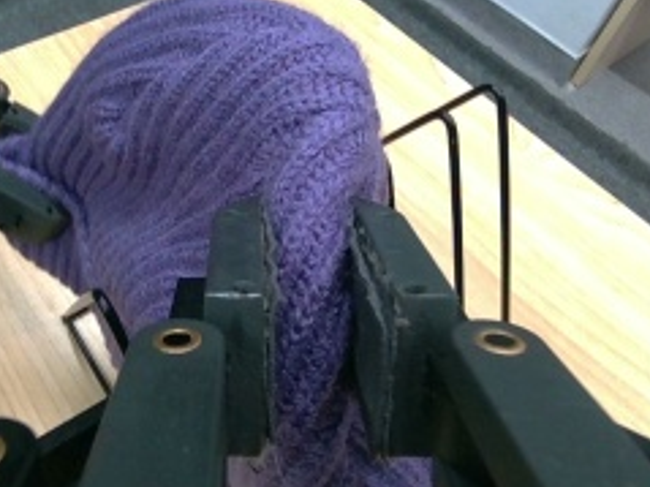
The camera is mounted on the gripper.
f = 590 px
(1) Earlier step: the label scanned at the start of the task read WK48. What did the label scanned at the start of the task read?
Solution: The label read WK48.
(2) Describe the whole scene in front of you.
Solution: Your dark gripper jaws are in the foreground, with a fold of purple ribbed knitwear between them. Behind it are bent black wire or rod pieces and a light wood-grain surface. Another dark gripper-like part touches the knitwear at the left, and grey flooring shows in the upper corners.
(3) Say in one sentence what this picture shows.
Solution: A purple knitted item that looks like a beanie is held between dark gripper jaws above a light wooden surface.
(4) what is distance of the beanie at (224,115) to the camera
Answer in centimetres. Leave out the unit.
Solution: 12.5
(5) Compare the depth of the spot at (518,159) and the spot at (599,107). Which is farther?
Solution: spot at (599,107)
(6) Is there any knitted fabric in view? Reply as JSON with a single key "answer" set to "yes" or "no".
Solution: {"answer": "yes"}
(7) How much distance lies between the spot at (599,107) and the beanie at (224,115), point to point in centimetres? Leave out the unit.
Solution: 146.8
